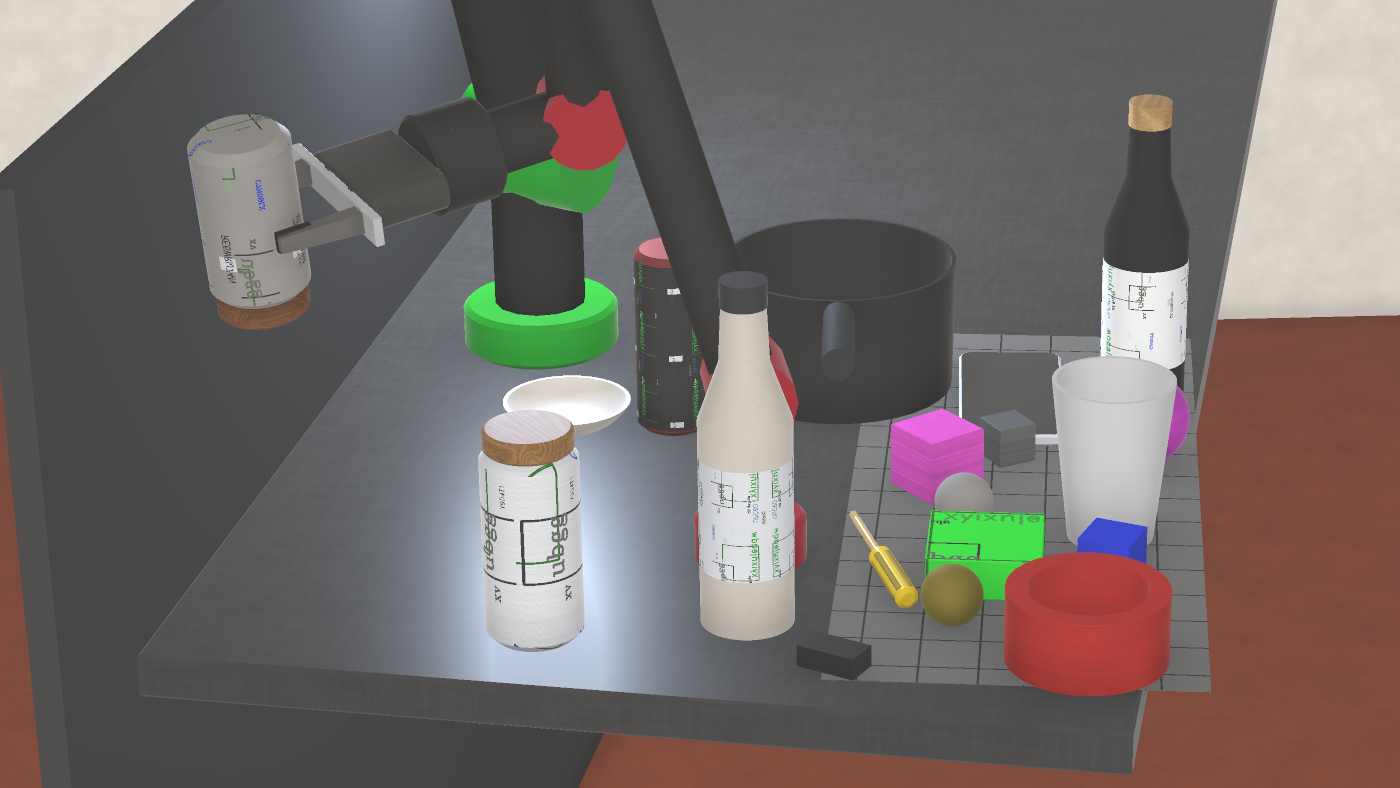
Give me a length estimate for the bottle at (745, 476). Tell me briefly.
Lengthwise, the bottle at (745, 476) comes in at around 0.24 metres.
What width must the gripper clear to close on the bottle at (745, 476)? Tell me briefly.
To fit around the bottle at (745, 476), the fingers should spread 0.06 metres.
